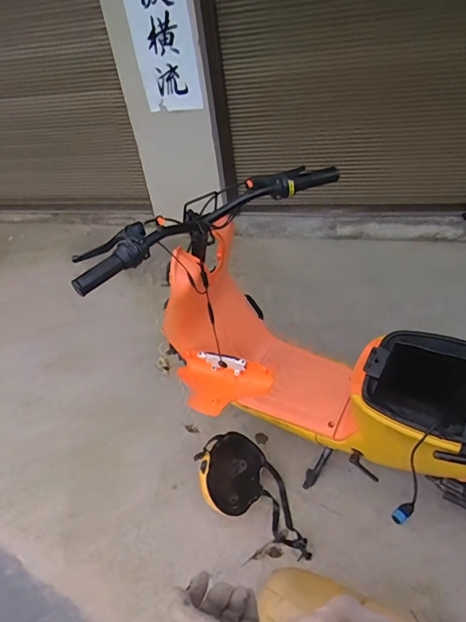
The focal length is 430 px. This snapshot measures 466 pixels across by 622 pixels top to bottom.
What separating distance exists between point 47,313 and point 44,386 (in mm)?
509

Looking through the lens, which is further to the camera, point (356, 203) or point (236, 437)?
point (356, 203)

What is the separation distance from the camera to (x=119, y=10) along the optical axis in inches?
74.28

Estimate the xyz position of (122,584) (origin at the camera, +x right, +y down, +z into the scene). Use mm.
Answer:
(-328, 810, 1265)

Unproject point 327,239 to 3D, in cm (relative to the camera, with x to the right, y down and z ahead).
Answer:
(57.5, -43.3, 258.2)

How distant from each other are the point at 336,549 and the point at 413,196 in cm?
189.1

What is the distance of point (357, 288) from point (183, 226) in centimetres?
106.9

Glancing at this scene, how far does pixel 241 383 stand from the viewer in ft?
3.972

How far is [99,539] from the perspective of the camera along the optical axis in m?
1.382

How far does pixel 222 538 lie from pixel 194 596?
0.972 meters

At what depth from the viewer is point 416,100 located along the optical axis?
222.8 centimetres

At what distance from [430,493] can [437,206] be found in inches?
66.60

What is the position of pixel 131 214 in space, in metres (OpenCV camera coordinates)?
(-0.646, -0.613, 2.703)

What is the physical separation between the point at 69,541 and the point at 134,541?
215 mm

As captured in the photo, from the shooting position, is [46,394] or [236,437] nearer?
[236,437]

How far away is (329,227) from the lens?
2563 millimetres

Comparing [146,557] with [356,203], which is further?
[356,203]

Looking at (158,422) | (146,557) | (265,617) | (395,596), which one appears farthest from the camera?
(158,422)

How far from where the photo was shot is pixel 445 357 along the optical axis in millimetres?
1034

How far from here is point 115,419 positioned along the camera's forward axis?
1.748 metres

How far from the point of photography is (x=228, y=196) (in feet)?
7.632

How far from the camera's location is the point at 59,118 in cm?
242.8

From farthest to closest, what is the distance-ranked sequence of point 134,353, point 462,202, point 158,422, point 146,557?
point 462,202
point 134,353
point 158,422
point 146,557
